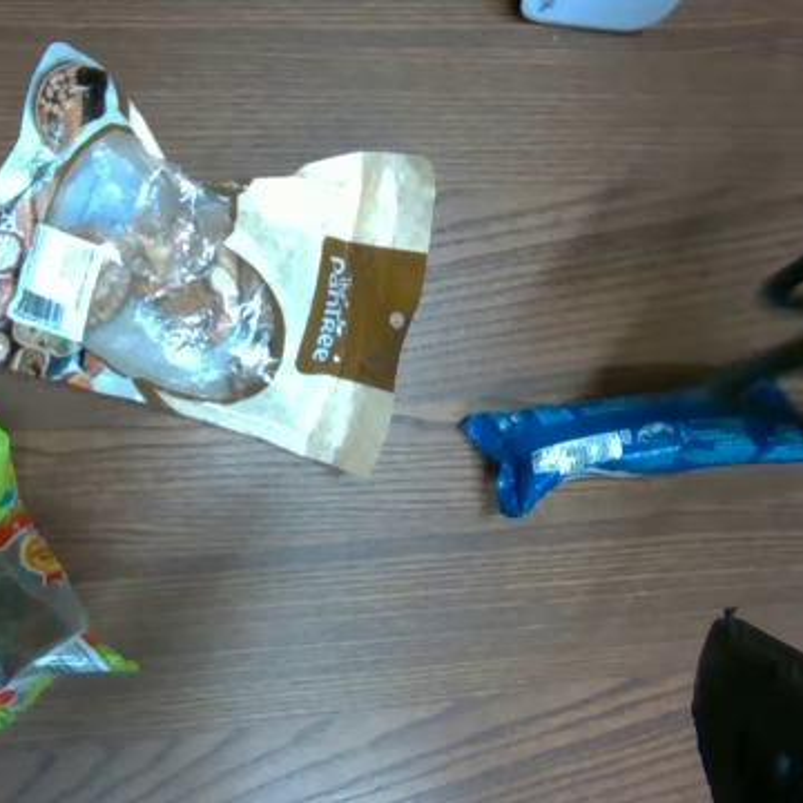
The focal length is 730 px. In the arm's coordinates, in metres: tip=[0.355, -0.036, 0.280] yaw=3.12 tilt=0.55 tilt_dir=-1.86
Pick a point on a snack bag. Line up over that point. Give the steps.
Snack bag: at (166, 291)
Spot straight below the gripper: (218, 506)
Gap right in the image ~ -0.027 m
Gap up in the image ~ 0.106 m
Image right, in the arm's axes = (cos(yaw), sin(yaw)) = (cos(3.12), sin(3.12)) = (-1.000, 0.022)
Image up, in the arm's axes = (-sin(yaw), cos(yaw)) = (-0.022, -1.000)
Move = gap right * image right + gap up * image up = -0.027 * (-1.000, 0.022) + 0.106 * (-0.022, -1.000) = (0.025, -0.107) m
Target = tip + move = (0.355, -0.036) + (0.025, -0.107) = (0.380, -0.143) m
Length of the move = sqrt(0.025**2 + (-0.107)**2) = 0.110 m
Lined up before moving (within 0.02 m)? 0.110 >= 0.02, so no
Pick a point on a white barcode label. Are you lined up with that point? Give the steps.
White barcode label: at (68, 257)
Spot straight below the gripper: (218, 506)
Gap right in the image ~ -0.074 m
Gap up in the image ~ 0.119 m
Image right, in the arm's axes = (cos(yaw), sin(yaw)) = (cos(3.12), sin(3.12)) = (-1.000, 0.022)
Image up, in the arm's axes = (-sin(yaw), cos(yaw)) = (-0.022, -1.000)
Move = gap right * image right + gap up * image up = -0.074 * (-1.000, 0.022) + 0.119 * (-0.022, -1.000) = (0.071, -0.121) m
Target = tip + move = (0.355, -0.036) + (0.071, -0.121) = (0.426, -0.157) m
Length of the move = sqrt(0.071**2 + (-0.121)**2) = 0.140 m
Lined up (within 0.02 m)? 0.140 >= 0.02, so no
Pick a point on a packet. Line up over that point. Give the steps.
Packet: at (639, 436)
Spot straight below the gripper: (218, 506)
Gap right in the image ~ 0.214 m
Gap up in the image ~ 0.038 m
Image right, in the arm's axes = (cos(yaw), sin(yaw)) = (cos(3.12), sin(3.12)) = (-1.000, 0.022)
Image up, in the arm's axes = (-sin(yaw), cos(yaw)) = (-0.022, -1.000)
Move = gap right * image right + gap up * image up = 0.214 * (-1.000, 0.022) + 0.038 * (-0.022, -1.000) = (-0.215, -0.033) m
Target = tip + move = (0.355, -0.036) + (-0.215, -0.033) = (0.140, -0.069) m
Length of the move = sqrt((-0.215)**2 + (-0.033)**2) = 0.218 m
Lined up before moving (within 0.02 m)? 0.218 >= 0.02, so no
